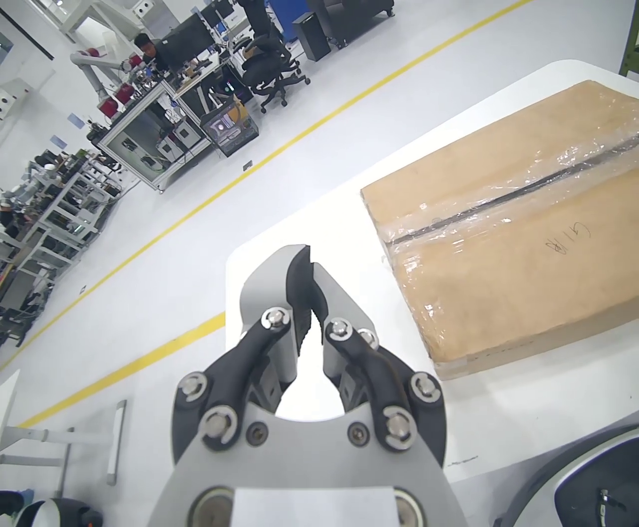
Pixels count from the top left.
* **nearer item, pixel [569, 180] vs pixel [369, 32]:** pixel [569, 180]
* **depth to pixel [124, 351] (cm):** 179
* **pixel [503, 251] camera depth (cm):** 21
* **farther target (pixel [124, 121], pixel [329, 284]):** pixel [124, 121]
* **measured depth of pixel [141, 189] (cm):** 388
